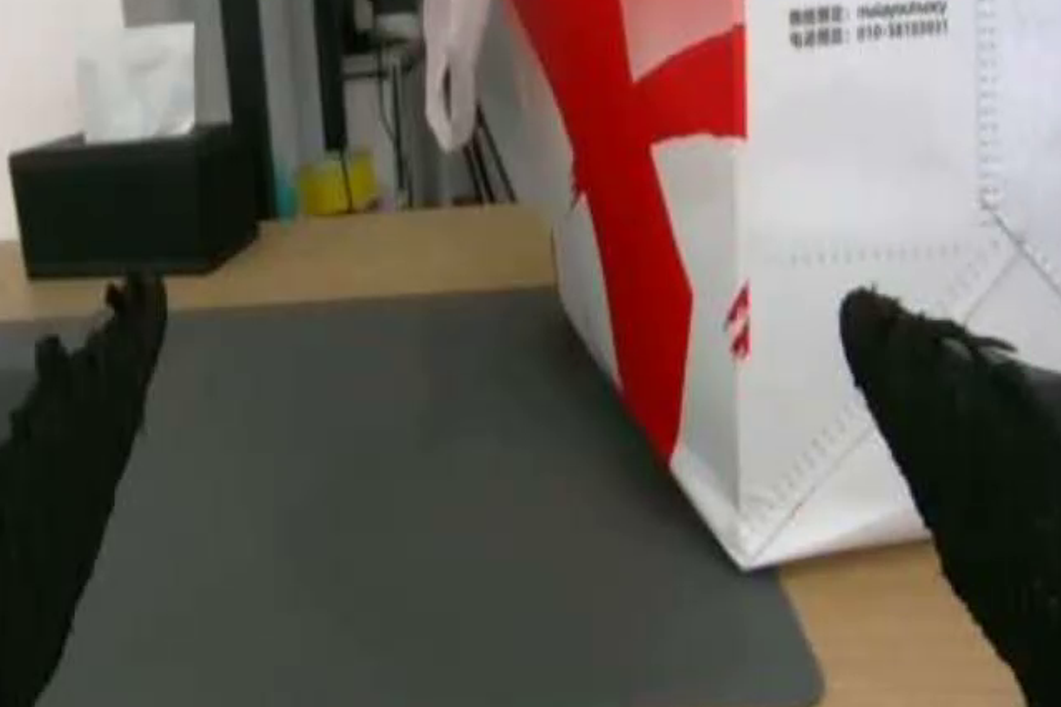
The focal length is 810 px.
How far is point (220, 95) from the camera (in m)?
1.136
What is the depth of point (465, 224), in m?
0.853
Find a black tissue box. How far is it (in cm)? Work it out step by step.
Position in the image: (165, 204)
Edge pixels: (17, 212), (254, 195)
Size in pixels = √((254 − 17)² + (212 − 195)²) = 238 px
Real size ≈ 22.5 cm
Distance = focal length × real size / size in pixels = 810 × 22.5 / 238 = 76.6 cm
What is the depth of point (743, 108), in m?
0.300
